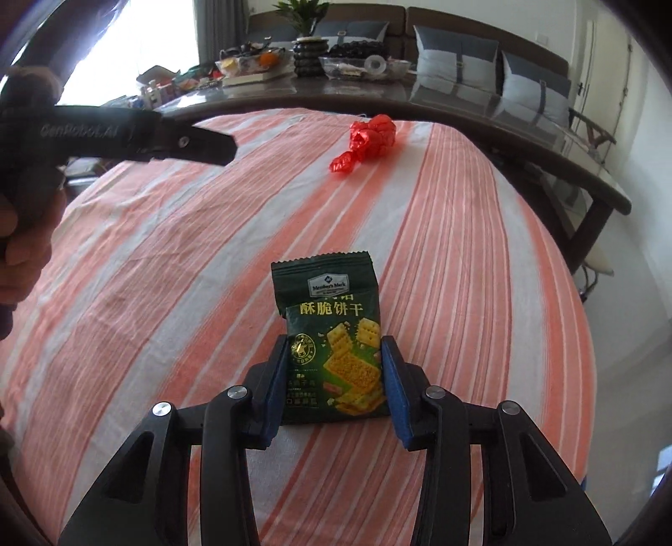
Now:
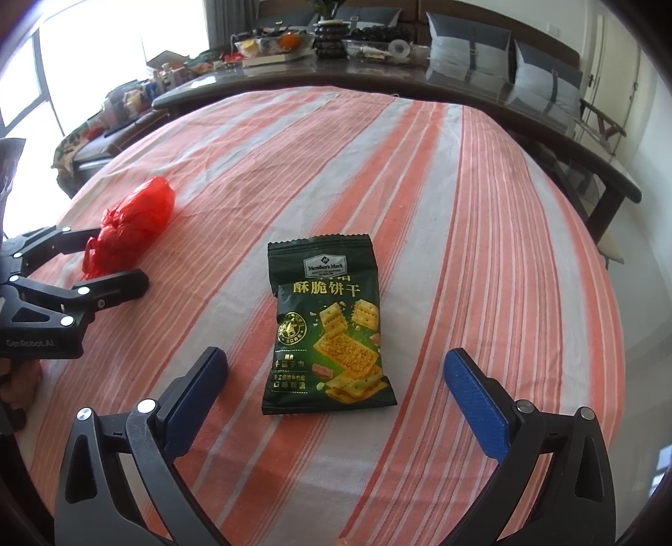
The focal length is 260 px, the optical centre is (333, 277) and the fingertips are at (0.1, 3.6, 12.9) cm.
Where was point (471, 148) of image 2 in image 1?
[431, 172]
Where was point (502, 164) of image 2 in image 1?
[464, 189]
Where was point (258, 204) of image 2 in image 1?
[194, 249]
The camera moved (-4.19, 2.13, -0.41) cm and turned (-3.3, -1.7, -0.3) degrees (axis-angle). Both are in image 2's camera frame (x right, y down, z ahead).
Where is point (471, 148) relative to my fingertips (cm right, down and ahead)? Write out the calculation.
In image 1: (431, 172)
Lens distortion: too large to triangulate
Depth by eye ≈ 21.9 cm
Right of the camera ≈ 14.4 cm
Down from the camera ≈ -13.6 cm
From the fingertips = (right, down, depth) - fingertips = (14.4, -13.6, 21.9) - (0.1, 3.6, 12.9) = (14.3, -17.2, 9.0) cm
Is that point where the fingertips would close? no
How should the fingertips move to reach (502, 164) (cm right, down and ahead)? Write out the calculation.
In image 1: (464, 189)
Lens distortion: too large to triangulate
Depth by eye ≈ 19.9 cm
Right of the camera ≈ 16.7 cm
Down from the camera ≈ -11.2 cm
From the fingertips = (right, down, depth) - fingertips = (16.7, -11.2, 19.9) - (0.1, 3.6, 12.9) = (16.6, -14.8, 7.0) cm
Is that point where the fingertips would close? no
